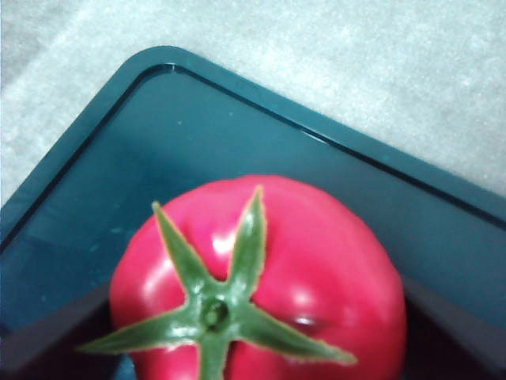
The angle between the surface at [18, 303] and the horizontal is 1°.
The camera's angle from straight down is 21°.
